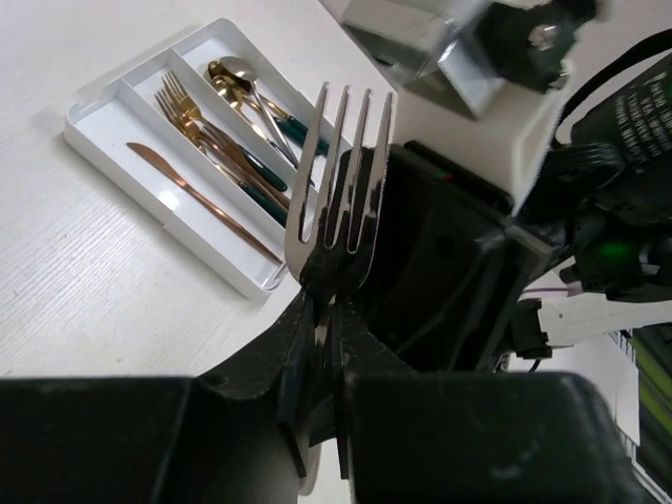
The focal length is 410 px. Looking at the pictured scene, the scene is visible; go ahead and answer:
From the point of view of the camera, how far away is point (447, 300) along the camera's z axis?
0.14m

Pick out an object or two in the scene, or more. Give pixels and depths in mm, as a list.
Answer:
- white tray [89, 132]: 414 mm
- silver fork [338, 201]: 137 mm

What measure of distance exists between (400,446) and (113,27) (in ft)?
1.90

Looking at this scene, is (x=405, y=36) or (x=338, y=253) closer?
(x=405, y=36)

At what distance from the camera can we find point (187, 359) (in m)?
0.41

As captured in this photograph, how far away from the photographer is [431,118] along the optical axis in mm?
151

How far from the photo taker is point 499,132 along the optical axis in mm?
135

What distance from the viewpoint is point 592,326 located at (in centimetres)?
50.7

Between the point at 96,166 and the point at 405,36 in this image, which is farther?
the point at 96,166

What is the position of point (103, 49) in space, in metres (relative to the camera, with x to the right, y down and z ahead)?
(-0.262, -0.231, 0.452)

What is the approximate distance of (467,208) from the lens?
13.5 centimetres

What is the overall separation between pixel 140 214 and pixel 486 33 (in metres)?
0.40

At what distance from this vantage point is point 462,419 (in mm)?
32

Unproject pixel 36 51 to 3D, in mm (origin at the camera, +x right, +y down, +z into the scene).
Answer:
(-304, -207, 409)

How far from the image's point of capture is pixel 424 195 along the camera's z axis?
14.4 cm

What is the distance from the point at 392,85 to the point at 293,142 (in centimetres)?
30.0

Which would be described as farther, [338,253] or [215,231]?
[215,231]

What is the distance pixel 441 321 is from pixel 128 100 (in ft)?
1.45
